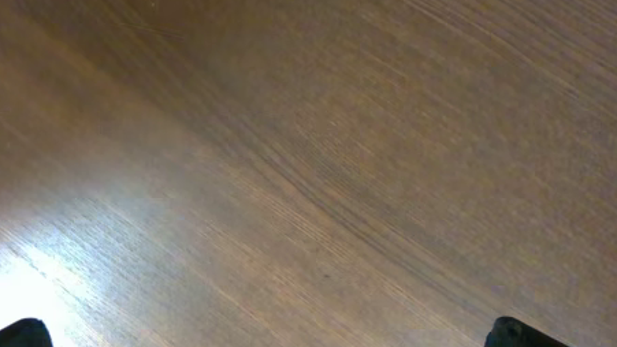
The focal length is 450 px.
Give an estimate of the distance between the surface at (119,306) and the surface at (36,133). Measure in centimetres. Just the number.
17.9
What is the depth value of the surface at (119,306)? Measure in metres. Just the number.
0.394
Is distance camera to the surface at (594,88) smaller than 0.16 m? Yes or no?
No.
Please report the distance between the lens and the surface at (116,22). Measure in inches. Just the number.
14.6
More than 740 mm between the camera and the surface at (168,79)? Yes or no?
No.
